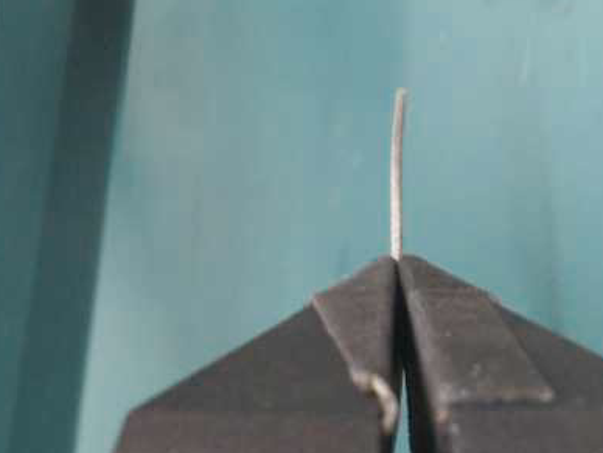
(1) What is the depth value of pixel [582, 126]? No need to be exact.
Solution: Close to 23 cm.
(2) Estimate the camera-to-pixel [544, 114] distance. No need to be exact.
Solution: It's about 23 cm away.
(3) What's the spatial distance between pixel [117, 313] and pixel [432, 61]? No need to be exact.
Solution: The distance is about 9 cm.
